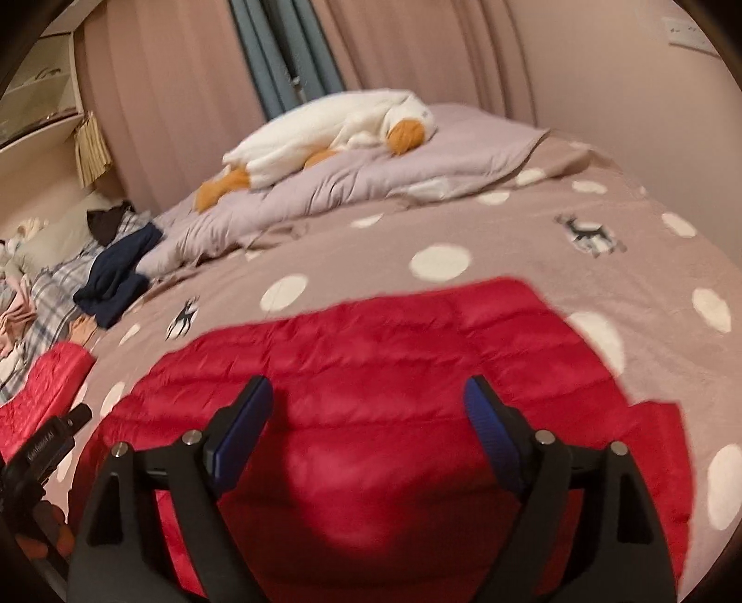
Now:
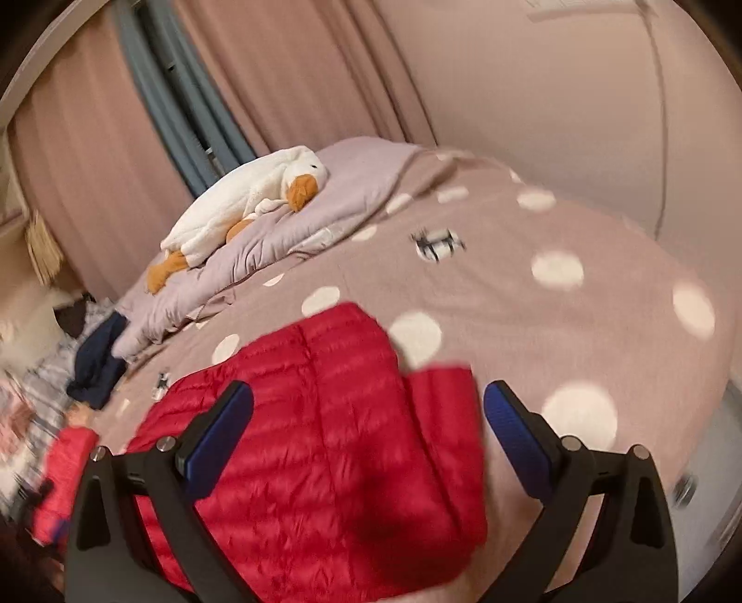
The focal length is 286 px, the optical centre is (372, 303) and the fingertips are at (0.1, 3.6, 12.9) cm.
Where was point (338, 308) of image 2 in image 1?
[506, 285]
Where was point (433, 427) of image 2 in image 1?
[658, 479]
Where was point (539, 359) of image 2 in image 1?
[712, 407]
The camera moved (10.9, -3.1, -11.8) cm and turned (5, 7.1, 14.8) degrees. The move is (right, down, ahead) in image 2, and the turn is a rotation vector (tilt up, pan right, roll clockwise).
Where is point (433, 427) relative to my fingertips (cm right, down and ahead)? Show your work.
Match in image 1: (658, 479)
Lens distortion: too large to triangulate
Estimated depth ≈ 18.6 cm
Right of the camera ≈ 4.3 cm
Down from the camera ≈ 8.8 cm
From the fingertips = (right, down, depth) − fingertips = (4.3, 8.8, 18.6) − (0.1, 3.6, 12.9) = (4.2, 5.2, 5.7) cm
If I closed now, would that point be between the fingertips? no
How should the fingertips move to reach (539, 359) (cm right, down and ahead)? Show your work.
Match in image 1: (712, 407)
Lens distortion: too large to triangulate
Estimated depth ≈ 22.9 cm
Right of the camera ≈ 15.5 cm
Down from the camera ≈ 5.1 cm
From the fingertips = (right, down, depth) − fingertips = (15.5, 5.1, 22.9) − (0.1, 3.6, 12.9) = (15.4, 1.5, 10.0) cm
If I closed now, would that point be between the fingertips? no
